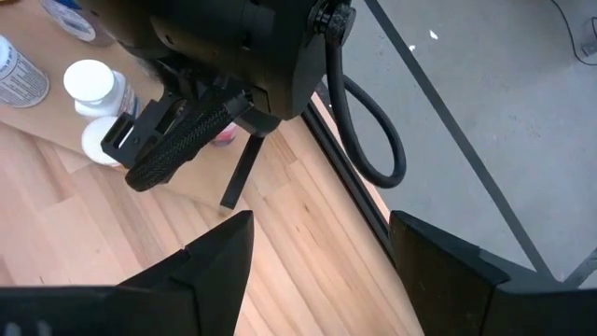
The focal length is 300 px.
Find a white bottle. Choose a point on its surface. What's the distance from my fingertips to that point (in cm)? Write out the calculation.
Where the fingertips would meet: at (325, 221), depth ≈ 10.9 cm
White bottle: at (98, 88), depth ≈ 26.4 cm
Ahead = object depth − fingertip depth = 26.4 − 10.9 = 15.5 cm
Right of the fingertips ≈ -18.4 cm
Down from the fingertips ≈ -9.0 cm
Straight-line distance = √(ahead² + right² + down²) = √(15.5² + (-18.4)² + (-9.0)²) = 25.7 cm
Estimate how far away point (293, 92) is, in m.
0.121
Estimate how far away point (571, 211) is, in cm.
165.0
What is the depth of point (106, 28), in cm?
14.6
